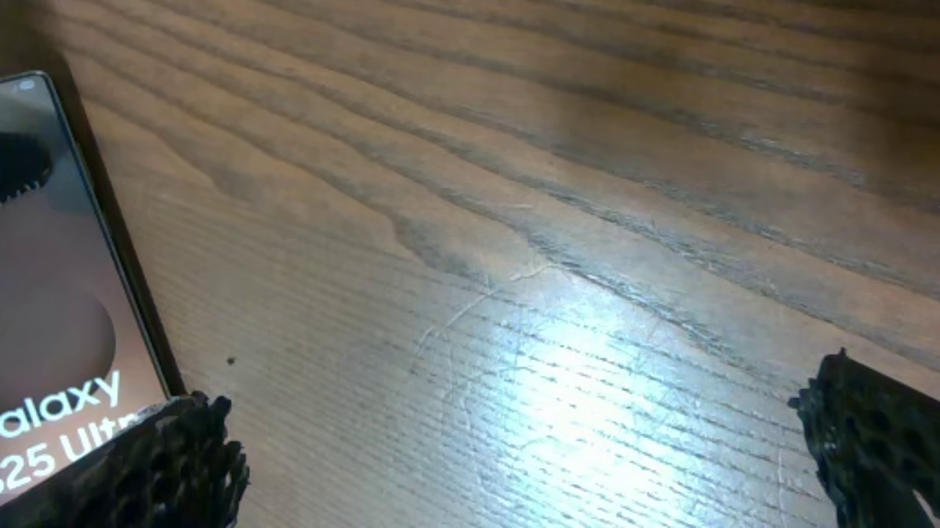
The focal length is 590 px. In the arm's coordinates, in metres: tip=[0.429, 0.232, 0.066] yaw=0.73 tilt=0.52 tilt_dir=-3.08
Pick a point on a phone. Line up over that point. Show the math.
Phone: pixel (47, 358)
Spot straight below the gripper: (605, 314)
Offset right in the picture ~ -0.217 m
Offset up in the picture ~ -0.039 m
Picture right, in the arm's axes = (cos(yaw), sin(yaw)) = (cos(0.73), sin(0.73)) = (0.745, 0.667)
Picture up, in the arm's axes = (-sin(yaw), cos(yaw)) = (-0.667, 0.745)
Move = offset right * picture right + offset up * picture up = -0.217 * (0.745, 0.667) + (-0.039) * (-0.667, 0.745) = (-0.136, -0.174) m
New position = tip + move = (0.429, 0.232) + (-0.136, -0.174) = (0.293, 0.058) m
Distance to move = sqrt((-0.136)**2 + (-0.174)**2) = 0.221 m
Lined up before the move (within 0.02 m)? 0.221 >= 0.02, so no
